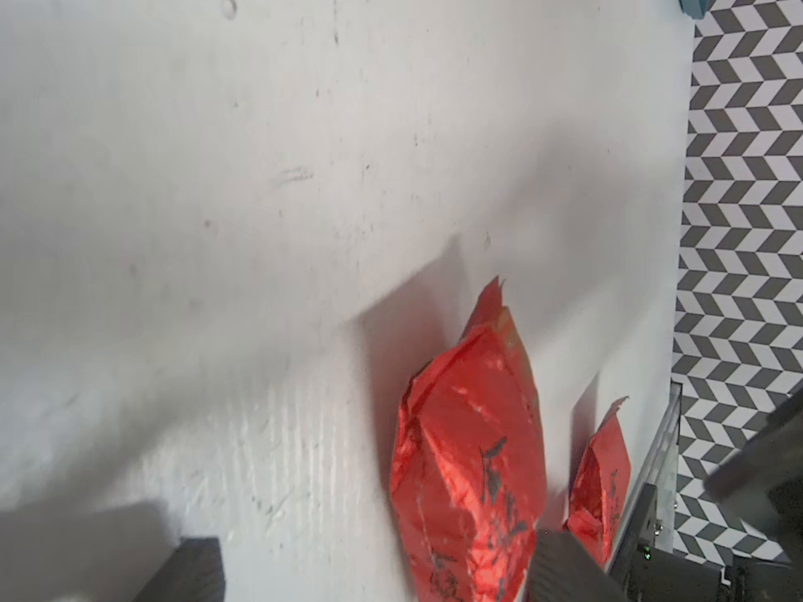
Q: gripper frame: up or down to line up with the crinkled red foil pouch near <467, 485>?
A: Down
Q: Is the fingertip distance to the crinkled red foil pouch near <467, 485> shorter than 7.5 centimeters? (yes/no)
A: Yes
